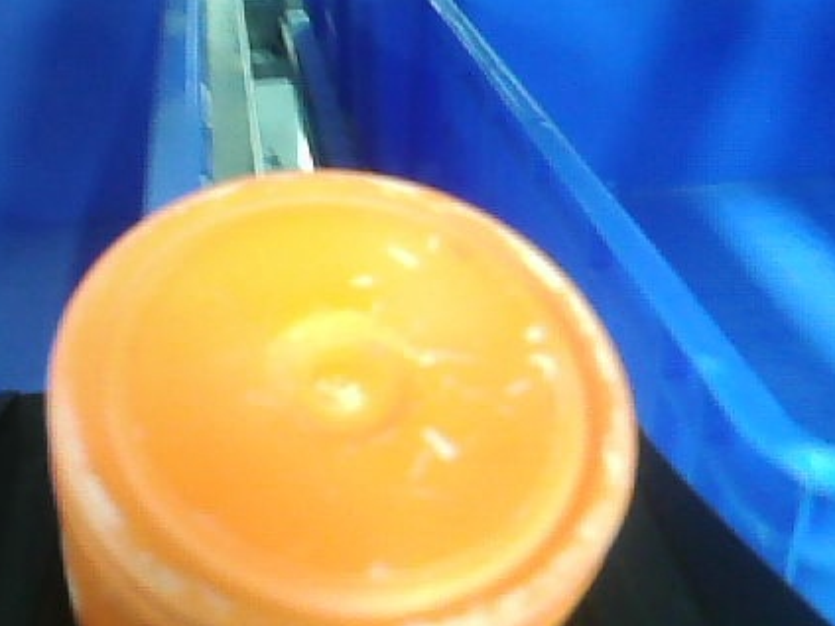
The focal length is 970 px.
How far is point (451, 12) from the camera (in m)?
0.562
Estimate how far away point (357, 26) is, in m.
0.667
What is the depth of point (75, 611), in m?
0.089
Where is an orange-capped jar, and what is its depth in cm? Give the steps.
Pixel: (339, 392)
Endpoints: (50, 430), (637, 430)
Apparent size = 637 - 50 = 587 px
Physical size ≈ 4.9 cm
Distance from the camera = focal length * physical size / apparent size = 970 * 4.9 / 587 = 8.1 cm
